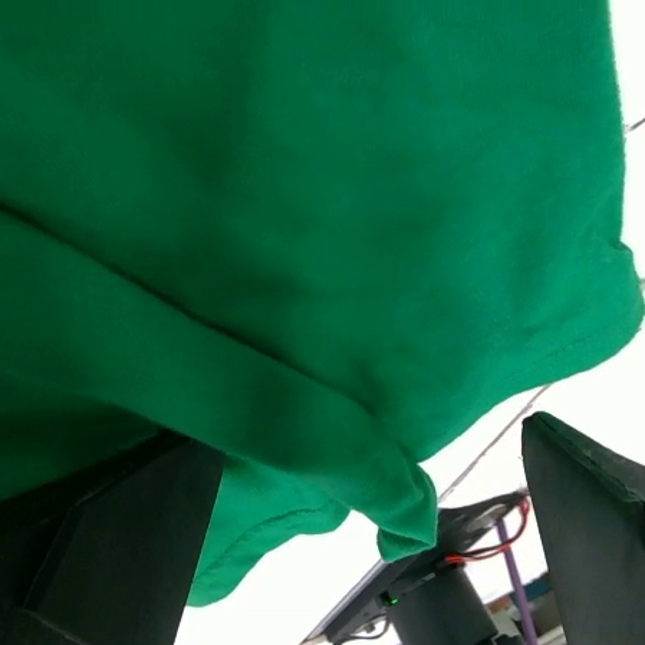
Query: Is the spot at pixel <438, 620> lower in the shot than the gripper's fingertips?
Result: Yes
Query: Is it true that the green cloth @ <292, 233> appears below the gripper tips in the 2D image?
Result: No
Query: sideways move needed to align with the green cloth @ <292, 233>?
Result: Left by 1.1cm
